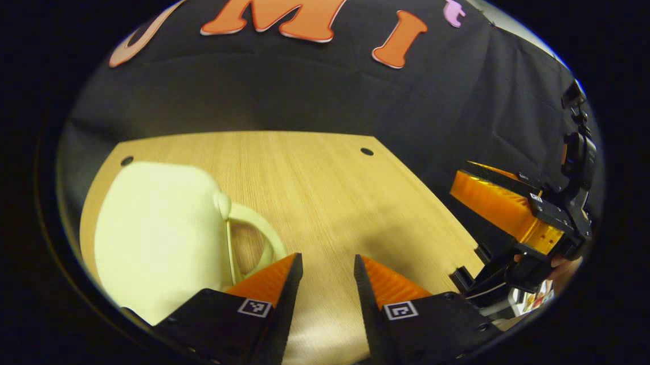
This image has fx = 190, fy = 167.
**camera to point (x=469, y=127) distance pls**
Around 54.7 cm.

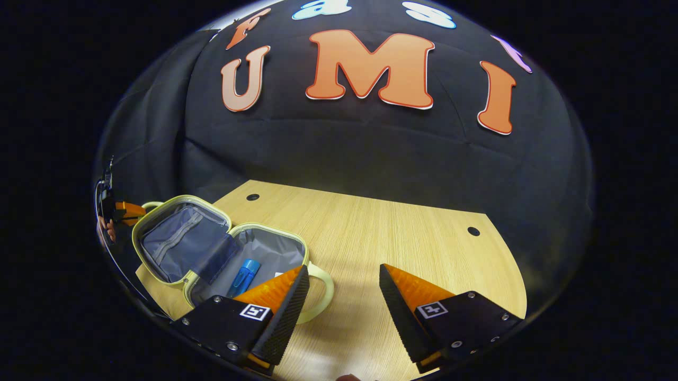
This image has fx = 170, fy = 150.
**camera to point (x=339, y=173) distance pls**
Around 58.3 cm.

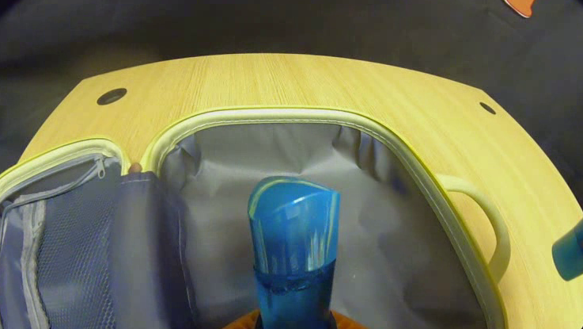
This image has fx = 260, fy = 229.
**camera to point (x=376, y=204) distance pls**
Around 23.1 cm.

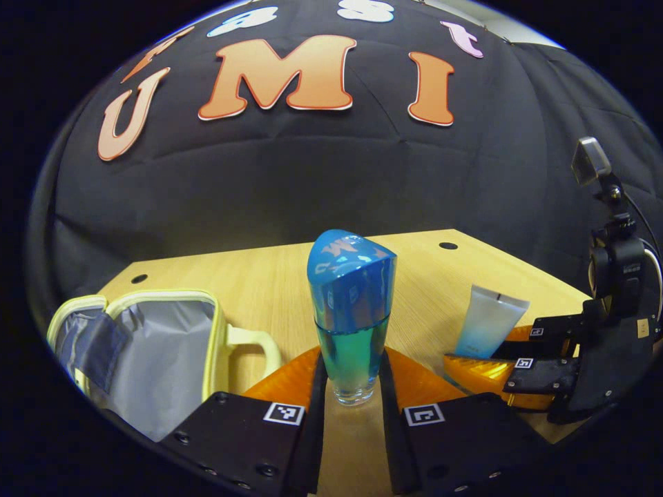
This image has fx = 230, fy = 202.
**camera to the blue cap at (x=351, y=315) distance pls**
Around 9.0 cm.

